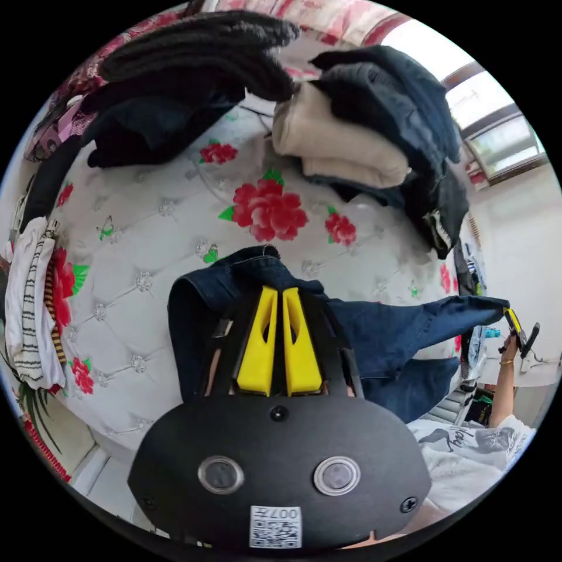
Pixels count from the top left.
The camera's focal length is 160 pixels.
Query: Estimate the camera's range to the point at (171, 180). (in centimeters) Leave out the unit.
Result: 24.3
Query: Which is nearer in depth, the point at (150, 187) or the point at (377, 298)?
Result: point at (150, 187)
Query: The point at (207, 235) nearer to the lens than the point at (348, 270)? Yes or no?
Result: Yes.
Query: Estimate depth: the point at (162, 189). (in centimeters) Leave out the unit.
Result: 23.6
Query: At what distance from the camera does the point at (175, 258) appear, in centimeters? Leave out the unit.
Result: 23.8
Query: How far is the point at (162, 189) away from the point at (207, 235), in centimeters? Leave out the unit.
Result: 14.6
